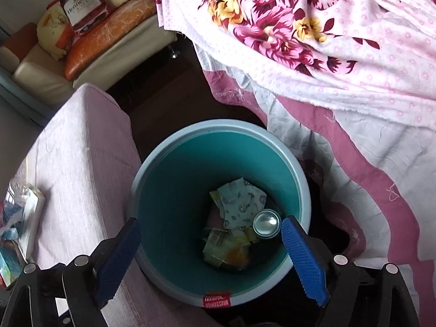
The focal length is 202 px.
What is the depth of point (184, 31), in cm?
44.6
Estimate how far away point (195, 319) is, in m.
0.214
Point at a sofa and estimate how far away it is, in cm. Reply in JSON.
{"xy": [83, 50], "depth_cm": 79.3}
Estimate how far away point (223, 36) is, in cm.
30.0
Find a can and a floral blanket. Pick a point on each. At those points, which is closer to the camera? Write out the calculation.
Can: pixel (265, 223), depth: about 33.8 cm
Floral blanket: pixel (329, 30), depth: about 13.5 cm
Depths: 13.5 < 33.8
Closer to the camera: floral blanket
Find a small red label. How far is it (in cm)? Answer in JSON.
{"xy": [217, 301], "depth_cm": 18.2}
